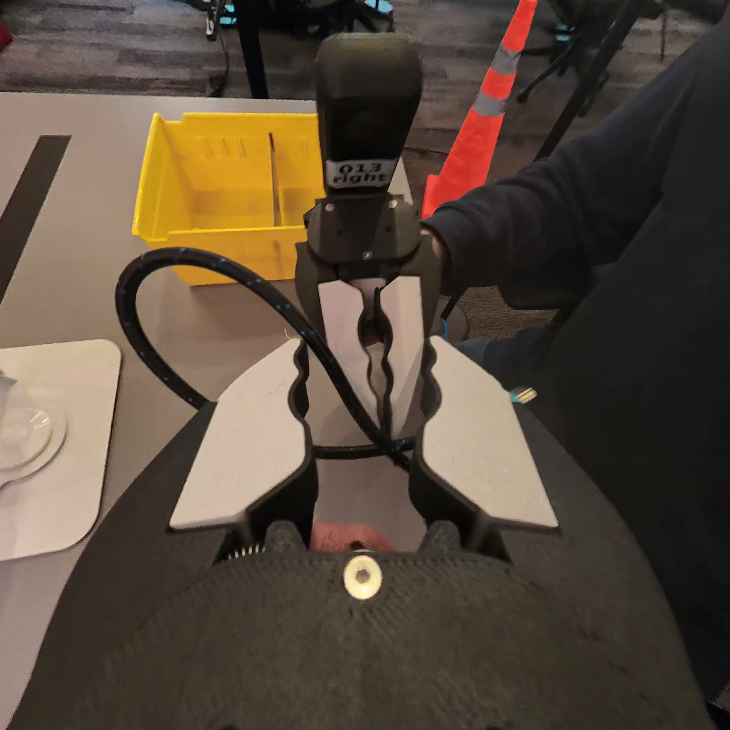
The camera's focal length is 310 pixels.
Operator: How far off is the spot at pixel [144, 219] from whoever took this picture in metres? Leave out the unit.
Robot: 0.338
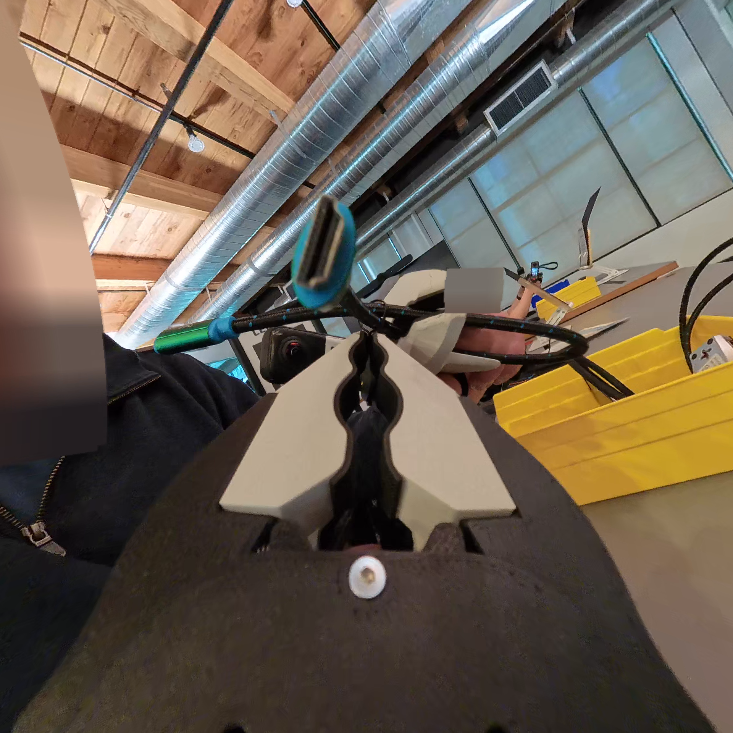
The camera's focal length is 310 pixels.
Operator: How far off is the spot at pixel [279, 54] from whoever took this picture in metres? Leave out the unit.
Robot: 2.443
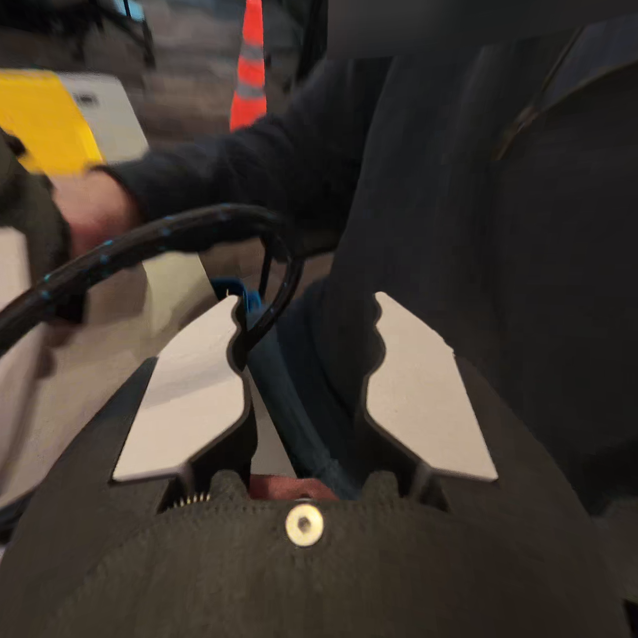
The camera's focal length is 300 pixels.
Operator: How far off is the spot at pixel [600, 129] from whoever took this picture in metres? Leave out the unit.
Robot: 0.164
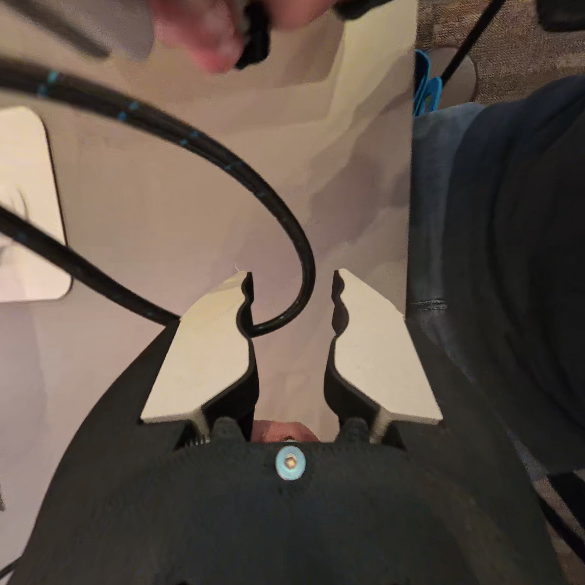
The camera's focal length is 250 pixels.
Operator: How far off is the spot at pixel [250, 433] from whoever took this picture in metres? Leave out the unit.
Robot: 0.152
